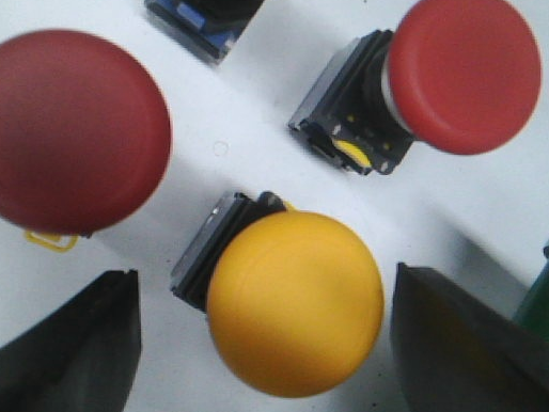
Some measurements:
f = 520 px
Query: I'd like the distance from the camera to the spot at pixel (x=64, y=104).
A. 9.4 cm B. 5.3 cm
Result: A
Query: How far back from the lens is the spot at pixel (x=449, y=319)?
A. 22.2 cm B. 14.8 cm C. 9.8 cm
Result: C
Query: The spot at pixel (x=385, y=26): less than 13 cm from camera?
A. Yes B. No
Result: B
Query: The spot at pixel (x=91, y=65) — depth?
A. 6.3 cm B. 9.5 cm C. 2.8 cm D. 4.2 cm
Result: B
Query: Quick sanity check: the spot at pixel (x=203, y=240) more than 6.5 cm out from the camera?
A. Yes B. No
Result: A
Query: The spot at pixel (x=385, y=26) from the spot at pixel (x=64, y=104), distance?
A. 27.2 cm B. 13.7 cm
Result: B
